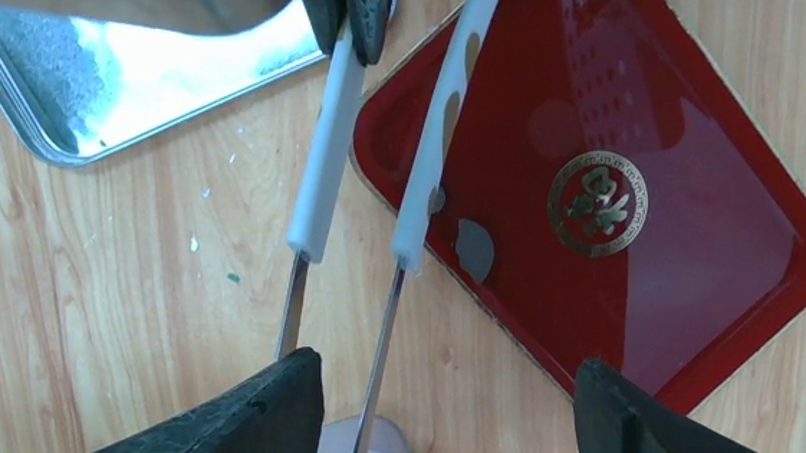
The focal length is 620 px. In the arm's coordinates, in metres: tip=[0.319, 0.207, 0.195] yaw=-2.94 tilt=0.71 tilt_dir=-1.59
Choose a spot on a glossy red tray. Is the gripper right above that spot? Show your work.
Glossy red tray: pixel (618, 176)
Spot straight below the gripper: (399, 266)
Offset right in the picture: about 0.116 m
Offset up in the picture: about 0.046 m
Picture right, in the arm's axes = (cos(yaw), sin(yaw)) = (cos(-2.94), sin(-2.94)) = (-0.980, -0.200)
Picture up, in the arm's axes = (-sin(yaw), cos(yaw)) = (0.200, -0.980)
Move = offset right * picture right + offset up * picture up = 0.116 * (-0.980, -0.200) + 0.046 * (0.200, -0.980) = (-0.104, -0.068) m
New position = tip + move = (0.319, 0.207) + (-0.104, -0.068) = (0.215, 0.139) m
Distance to move = sqrt((-0.104)^2 + (-0.068)^2) = 0.124 m
Lined up (within 0.02 m)? 0.124 >= 0.02, so no
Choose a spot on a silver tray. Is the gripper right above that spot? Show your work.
Silver tray: pixel (94, 82)
Spot straight below the gripper: (399, 266)
Offset right in the picture: about -0.138 m
Offset up in the picture: about 0.092 m
Picture right, in the arm's axes = (cos(yaw), sin(yaw)) = (cos(-2.94), sin(-2.94)) = (-0.980, -0.200)
Picture up, in the arm's axes = (-sin(yaw), cos(yaw)) = (0.200, -0.980)
Move = offset right * picture right + offset up * picture up = -0.138 * (-0.980, -0.200) + 0.092 * (0.200, -0.980) = (0.154, -0.063) m
New position = tip + move = (0.319, 0.207) + (0.154, -0.063) = (0.473, 0.144) m
Distance to move = sqrt(0.154^2 + (-0.063)^2) = 0.166 m
Lined up (within 0.02 m)? 0.166 >= 0.02, so no
